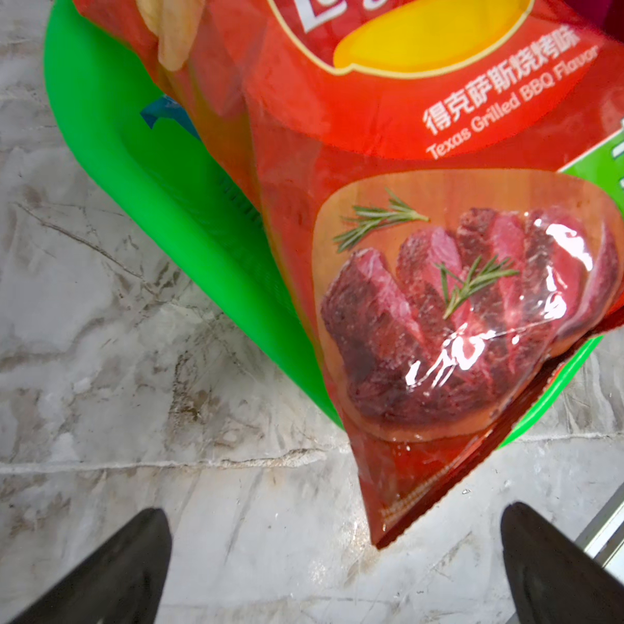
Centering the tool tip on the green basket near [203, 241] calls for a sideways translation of 5.4 cm to the left.
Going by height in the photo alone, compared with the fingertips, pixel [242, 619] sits lower.
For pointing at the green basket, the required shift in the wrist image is up.
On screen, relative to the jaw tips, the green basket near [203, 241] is higher.
